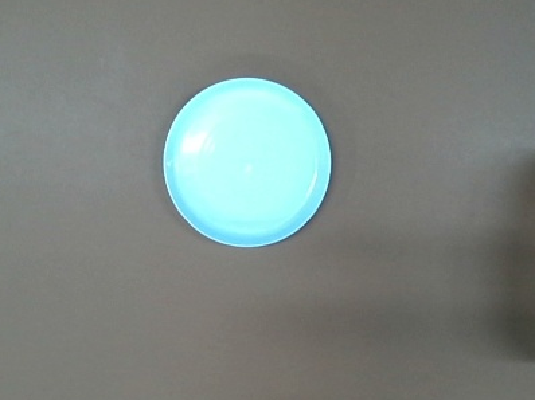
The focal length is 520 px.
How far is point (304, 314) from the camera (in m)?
0.621
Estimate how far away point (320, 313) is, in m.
0.621
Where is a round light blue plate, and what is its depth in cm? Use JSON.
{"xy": [248, 161], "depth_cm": 58.8}
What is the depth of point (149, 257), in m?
0.607
